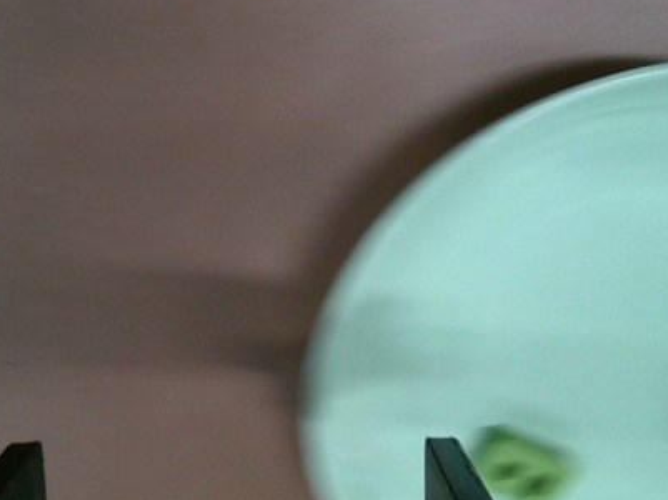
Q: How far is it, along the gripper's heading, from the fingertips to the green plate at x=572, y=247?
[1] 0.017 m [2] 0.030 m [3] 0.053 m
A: 2
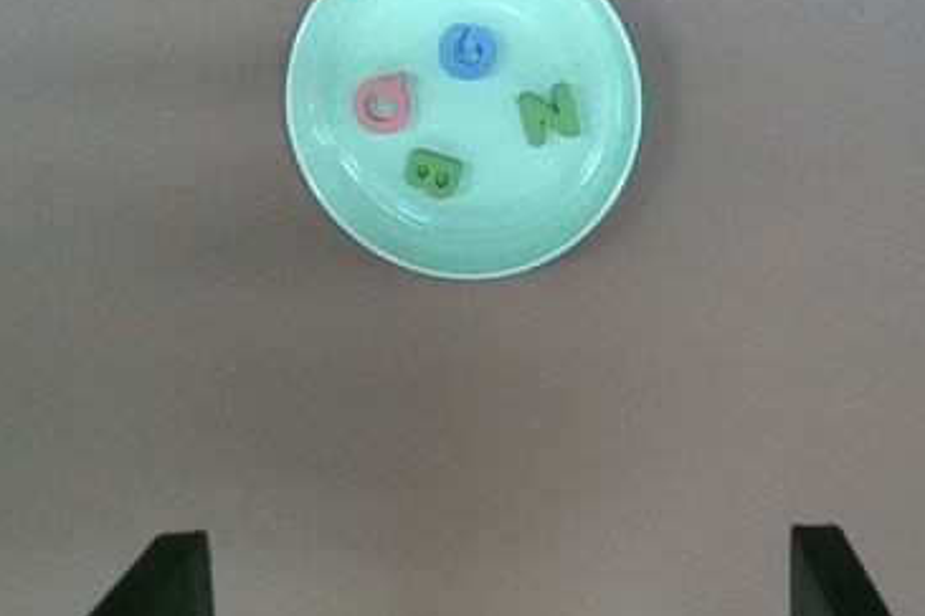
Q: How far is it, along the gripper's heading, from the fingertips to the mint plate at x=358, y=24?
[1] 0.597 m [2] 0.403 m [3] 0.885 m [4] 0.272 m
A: 2
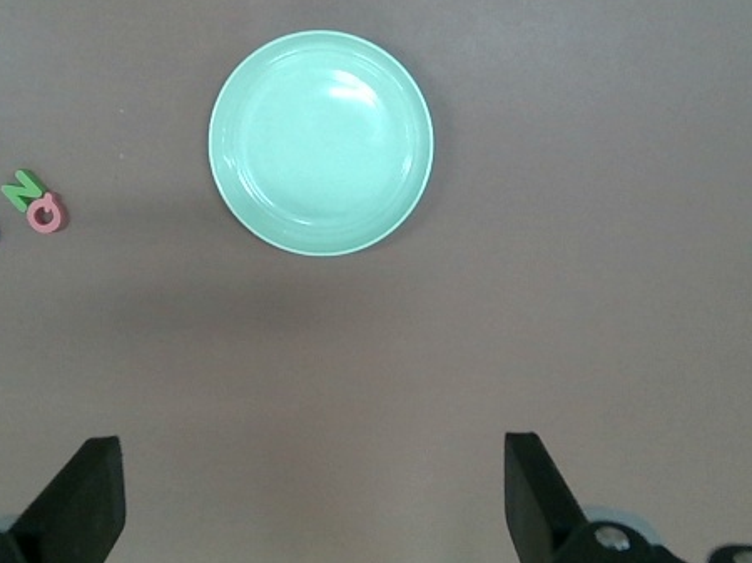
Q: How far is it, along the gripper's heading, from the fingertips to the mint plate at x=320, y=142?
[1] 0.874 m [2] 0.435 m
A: 2
